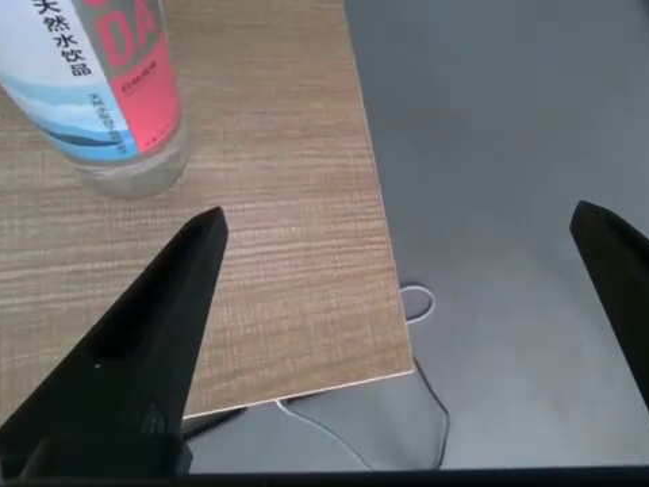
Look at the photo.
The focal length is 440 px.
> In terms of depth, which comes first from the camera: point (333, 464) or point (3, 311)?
point (3, 311)
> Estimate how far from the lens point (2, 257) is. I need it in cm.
23.9
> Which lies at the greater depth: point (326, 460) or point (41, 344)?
point (326, 460)
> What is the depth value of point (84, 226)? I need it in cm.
25.1
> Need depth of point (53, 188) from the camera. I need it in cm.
25.3
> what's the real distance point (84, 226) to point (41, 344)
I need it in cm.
6.3
